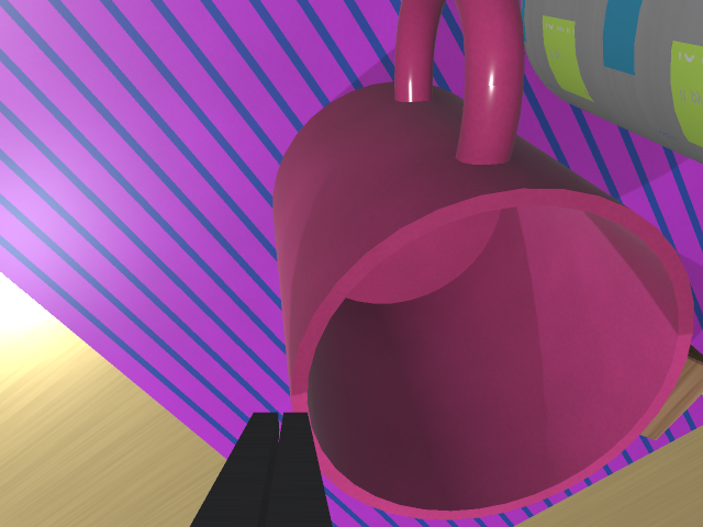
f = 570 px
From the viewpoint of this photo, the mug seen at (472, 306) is 18.5 centimeters away.
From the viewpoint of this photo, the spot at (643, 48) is 11.3 centimeters away.
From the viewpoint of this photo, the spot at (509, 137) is 9.9 centimeters away.
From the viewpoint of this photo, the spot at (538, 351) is 15.5 centimeters away.
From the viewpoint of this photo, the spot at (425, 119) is 13.1 centimeters away.
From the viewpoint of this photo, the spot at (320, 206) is 12.0 centimeters away.
